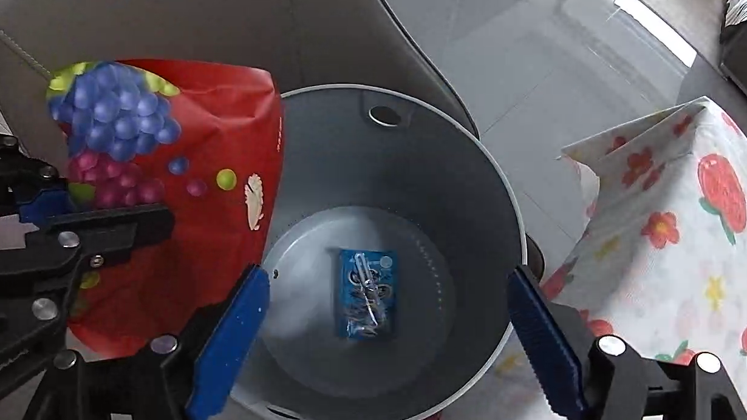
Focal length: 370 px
**Question:** To push the floral cloth at (692,255) off the nearer of the photo's left and right edges, which side of it do I poke, left or right? Answer in JSON.
**Answer:** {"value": "left"}

**Question:** Is the pixel column number of the floral cloth at (692,255) lower than that of the image's centre column? Answer in JSON.
**Answer:** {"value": "no"}

